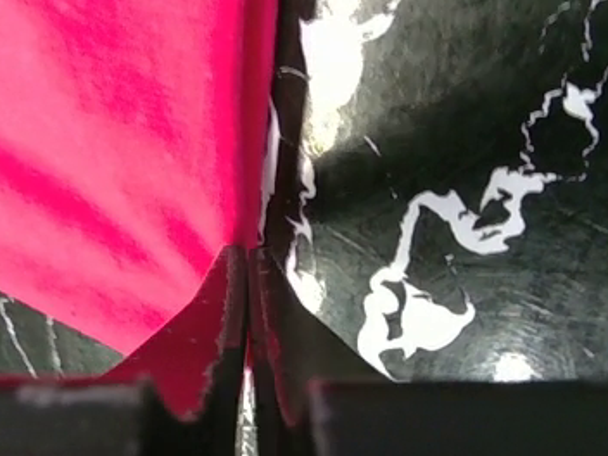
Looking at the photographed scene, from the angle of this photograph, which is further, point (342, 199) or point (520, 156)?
point (342, 199)

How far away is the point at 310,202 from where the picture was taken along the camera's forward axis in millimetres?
153

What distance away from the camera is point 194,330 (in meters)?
0.098

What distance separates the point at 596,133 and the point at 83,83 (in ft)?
0.344

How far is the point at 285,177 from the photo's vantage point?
152 mm

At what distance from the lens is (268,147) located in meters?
0.150

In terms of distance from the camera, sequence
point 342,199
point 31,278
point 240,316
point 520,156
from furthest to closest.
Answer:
point 31,278 > point 342,199 > point 520,156 > point 240,316

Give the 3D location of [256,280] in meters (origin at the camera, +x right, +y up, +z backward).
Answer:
(-0.009, -0.009, -0.122)

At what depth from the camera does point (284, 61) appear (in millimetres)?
137

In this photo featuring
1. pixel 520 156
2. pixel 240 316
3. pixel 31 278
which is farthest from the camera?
pixel 31 278

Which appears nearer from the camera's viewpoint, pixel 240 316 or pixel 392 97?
pixel 240 316

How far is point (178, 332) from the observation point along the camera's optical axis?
97 millimetres

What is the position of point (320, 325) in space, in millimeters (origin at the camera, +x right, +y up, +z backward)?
(2, -14, -101)

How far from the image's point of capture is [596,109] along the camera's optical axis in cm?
11.5

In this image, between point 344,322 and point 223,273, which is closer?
point 223,273

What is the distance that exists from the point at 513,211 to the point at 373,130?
3.1 centimetres

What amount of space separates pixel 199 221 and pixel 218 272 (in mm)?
27

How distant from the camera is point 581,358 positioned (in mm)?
142

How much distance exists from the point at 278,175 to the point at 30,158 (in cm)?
6.7

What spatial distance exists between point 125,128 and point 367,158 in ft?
0.178

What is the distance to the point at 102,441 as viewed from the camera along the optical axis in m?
0.033

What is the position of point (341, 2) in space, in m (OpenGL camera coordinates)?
(0.007, 0.042, -0.125)
